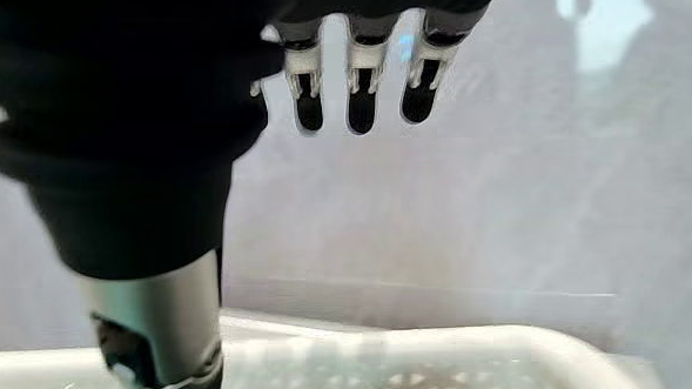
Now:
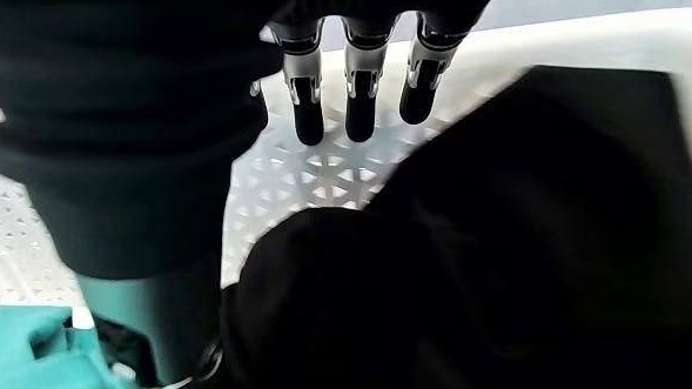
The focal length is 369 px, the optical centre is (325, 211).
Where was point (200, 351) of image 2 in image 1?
on the gripper
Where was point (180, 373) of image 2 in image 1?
on the gripper
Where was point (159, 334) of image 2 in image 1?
on the gripper
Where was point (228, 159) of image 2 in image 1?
on the gripper
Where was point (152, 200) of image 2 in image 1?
on the gripper
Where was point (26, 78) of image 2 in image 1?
on the gripper
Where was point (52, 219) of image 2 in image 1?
on the gripper
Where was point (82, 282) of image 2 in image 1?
on the gripper
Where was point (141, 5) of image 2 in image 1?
on the gripper
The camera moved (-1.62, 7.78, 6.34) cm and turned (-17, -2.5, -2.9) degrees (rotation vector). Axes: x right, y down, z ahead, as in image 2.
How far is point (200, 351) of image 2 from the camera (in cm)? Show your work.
Match in image 1: it moves with the camera, so can't triangulate
Depth by eye: about 8.2 cm
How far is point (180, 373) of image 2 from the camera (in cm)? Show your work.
Match in image 1: it moves with the camera, so can't triangulate
Depth by eye: about 8.2 cm
